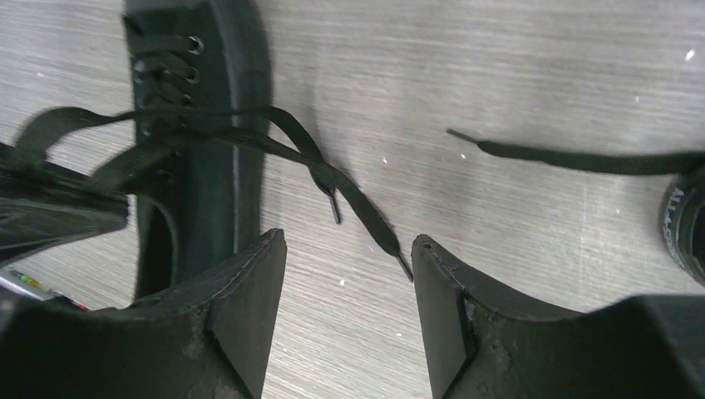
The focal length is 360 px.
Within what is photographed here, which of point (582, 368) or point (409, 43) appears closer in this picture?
point (582, 368)

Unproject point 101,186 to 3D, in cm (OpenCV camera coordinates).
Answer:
(-10.8, -0.6, 15.2)

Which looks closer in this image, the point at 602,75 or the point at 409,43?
the point at 602,75

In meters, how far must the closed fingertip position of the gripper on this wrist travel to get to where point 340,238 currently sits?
0.087

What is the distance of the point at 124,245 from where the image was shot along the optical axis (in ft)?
1.049

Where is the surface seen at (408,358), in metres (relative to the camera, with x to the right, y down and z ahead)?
(0.035, 0.103, 0.233)

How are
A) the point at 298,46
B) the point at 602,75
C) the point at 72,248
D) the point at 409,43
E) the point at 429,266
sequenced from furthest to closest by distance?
the point at 72,248 > the point at 298,46 > the point at 409,43 > the point at 602,75 > the point at 429,266

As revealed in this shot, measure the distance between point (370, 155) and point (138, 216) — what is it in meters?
0.149

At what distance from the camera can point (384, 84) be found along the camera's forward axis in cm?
20.7

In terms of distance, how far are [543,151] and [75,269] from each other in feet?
1.389

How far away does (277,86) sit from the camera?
0.766 ft

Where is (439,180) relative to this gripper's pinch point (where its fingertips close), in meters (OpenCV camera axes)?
(0.051, -0.028, 0.056)

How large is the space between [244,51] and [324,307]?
17.3cm

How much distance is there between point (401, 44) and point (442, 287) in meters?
0.152

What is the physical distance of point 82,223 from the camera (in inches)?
5.84

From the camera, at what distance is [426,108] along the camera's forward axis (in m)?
0.201

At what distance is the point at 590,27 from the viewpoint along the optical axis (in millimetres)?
167

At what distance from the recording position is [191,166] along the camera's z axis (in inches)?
8.51

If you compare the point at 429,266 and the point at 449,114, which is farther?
the point at 449,114

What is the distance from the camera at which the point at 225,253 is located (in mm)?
230

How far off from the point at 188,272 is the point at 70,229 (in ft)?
0.266

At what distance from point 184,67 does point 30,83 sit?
0.778 feet

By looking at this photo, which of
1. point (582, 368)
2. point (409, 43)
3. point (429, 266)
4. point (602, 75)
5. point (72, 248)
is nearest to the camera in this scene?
point (582, 368)

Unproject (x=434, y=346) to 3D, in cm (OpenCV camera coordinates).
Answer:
(2.4, 4.3, 10.6)

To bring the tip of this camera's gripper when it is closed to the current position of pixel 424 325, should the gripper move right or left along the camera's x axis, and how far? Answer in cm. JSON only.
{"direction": "right", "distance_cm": 2.7}

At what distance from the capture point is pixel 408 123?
0.676ft

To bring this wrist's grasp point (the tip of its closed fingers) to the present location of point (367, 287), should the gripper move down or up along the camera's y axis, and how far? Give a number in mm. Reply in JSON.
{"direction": "down", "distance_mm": 40}
